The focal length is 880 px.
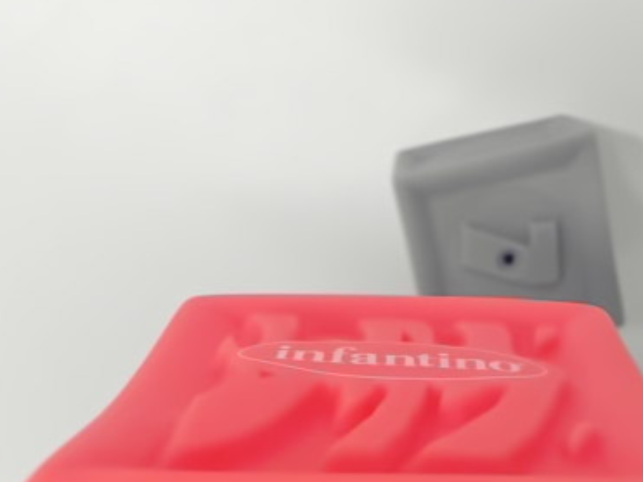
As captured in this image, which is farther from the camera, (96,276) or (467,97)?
(96,276)

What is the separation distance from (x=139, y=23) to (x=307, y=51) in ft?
0.169

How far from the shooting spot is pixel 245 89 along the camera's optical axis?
0.283 m

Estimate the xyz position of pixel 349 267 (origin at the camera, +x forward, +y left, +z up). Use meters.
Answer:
(0.291, -0.009, -0.009)

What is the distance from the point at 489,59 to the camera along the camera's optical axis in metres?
0.274

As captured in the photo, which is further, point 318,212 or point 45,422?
point 45,422

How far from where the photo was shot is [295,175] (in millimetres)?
287

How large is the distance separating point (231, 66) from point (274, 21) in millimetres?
19

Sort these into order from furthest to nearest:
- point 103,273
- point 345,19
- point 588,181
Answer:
point 103,273 → point 345,19 → point 588,181

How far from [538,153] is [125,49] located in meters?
0.134

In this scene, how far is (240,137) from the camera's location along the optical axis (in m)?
0.286

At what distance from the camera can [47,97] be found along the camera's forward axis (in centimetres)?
28.9

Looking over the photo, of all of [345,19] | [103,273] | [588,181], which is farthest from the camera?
[103,273]

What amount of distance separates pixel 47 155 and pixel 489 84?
0.465 feet

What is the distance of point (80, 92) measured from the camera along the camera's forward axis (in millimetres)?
288

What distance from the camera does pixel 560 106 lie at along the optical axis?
275 millimetres

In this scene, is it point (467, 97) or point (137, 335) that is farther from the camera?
point (137, 335)

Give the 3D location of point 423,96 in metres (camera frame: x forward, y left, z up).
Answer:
(0.278, -0.032, 0.045)

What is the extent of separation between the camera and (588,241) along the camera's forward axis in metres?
0.230

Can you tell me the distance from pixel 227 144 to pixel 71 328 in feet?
0.272

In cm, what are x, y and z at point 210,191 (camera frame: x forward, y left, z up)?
(29.1, 3.5, 1.6)

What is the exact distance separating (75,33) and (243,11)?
0.052 metres

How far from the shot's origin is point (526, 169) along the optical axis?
0.229 m
